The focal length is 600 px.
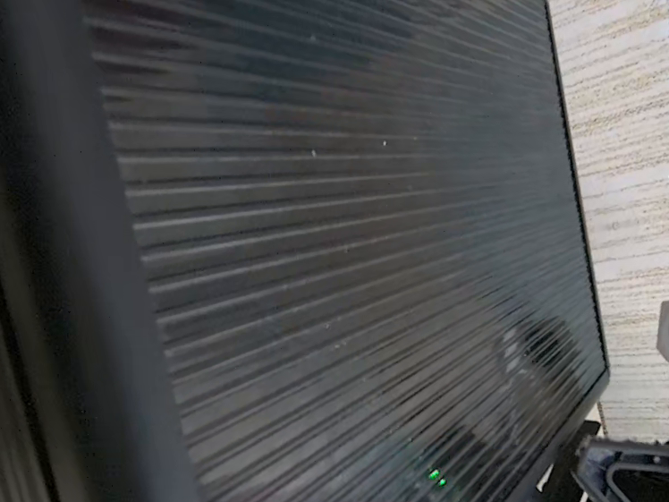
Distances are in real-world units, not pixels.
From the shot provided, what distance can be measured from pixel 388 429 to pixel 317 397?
0.029 metres

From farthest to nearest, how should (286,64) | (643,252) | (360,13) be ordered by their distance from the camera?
(643,252), (360,13), (286,64)

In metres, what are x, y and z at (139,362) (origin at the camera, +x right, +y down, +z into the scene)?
(-0.032, 0.018, 0.098)

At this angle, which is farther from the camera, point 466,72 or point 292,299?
point 466,72

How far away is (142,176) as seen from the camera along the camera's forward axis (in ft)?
0.370

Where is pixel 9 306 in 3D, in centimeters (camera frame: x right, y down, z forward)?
(-5.2, 0.9, 9.8)

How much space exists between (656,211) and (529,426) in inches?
14.33

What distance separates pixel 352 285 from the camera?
0.510ft

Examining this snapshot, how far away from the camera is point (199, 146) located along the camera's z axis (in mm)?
125

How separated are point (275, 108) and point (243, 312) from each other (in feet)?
0.157

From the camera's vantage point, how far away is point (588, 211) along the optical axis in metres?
0.548

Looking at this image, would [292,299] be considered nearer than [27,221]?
No

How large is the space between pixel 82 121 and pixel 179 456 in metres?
0.053

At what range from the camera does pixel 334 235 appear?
15.4 centimetres

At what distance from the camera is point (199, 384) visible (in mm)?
111

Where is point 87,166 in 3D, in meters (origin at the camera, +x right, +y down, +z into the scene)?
(-0.039, -0.012, 0.099)

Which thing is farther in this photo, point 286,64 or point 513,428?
point 513,428

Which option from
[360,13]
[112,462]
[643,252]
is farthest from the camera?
[643,252]

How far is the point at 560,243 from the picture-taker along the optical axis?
29.4cm

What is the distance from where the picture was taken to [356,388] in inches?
5.82

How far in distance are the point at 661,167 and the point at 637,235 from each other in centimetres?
5.7

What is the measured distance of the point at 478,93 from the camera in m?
0.239

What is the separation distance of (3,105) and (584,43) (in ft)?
1.683
